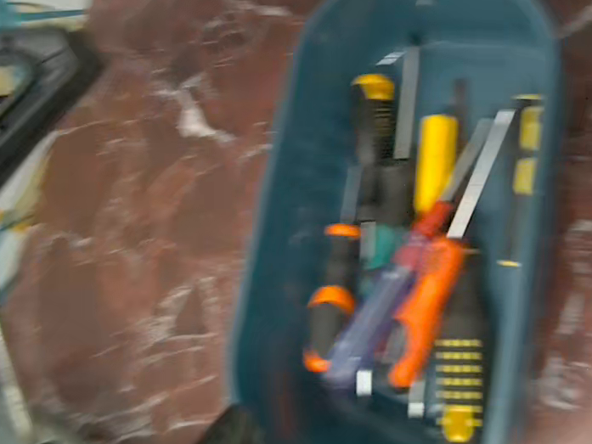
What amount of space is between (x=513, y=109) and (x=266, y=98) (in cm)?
21.2

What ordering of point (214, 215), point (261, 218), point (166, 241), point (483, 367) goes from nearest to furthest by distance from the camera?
point (483, 367), point (261, 218), point (214, 215), point (166, 241)

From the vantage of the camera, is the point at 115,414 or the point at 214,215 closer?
the point at 214,215

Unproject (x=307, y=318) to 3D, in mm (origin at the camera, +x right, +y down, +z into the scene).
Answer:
(11, 53, 374)

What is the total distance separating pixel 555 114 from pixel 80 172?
494 millimetres

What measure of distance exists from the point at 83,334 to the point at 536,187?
451mm

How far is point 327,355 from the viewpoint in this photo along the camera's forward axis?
0.354 meters

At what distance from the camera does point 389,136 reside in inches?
13.74

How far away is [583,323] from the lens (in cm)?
27.3

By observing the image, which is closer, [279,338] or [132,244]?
[279,338]

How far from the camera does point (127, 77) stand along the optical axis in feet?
1.919

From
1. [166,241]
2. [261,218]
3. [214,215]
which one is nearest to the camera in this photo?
[261,218]

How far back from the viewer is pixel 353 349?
1.023 feet

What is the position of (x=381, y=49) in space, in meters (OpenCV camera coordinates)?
(0.055, -0.103, 0.357)

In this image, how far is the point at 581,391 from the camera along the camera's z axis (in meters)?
0.273

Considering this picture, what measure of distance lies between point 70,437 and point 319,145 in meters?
0.342

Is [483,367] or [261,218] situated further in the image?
[261,218]

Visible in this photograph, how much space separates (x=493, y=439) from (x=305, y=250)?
16.4 cm

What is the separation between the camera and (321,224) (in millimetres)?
373

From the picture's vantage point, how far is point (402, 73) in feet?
1.166

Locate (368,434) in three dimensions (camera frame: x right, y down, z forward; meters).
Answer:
(0.044, 0.107, 0.341)

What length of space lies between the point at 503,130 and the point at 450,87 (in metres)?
0.047

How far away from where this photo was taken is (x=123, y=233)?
55.4cm
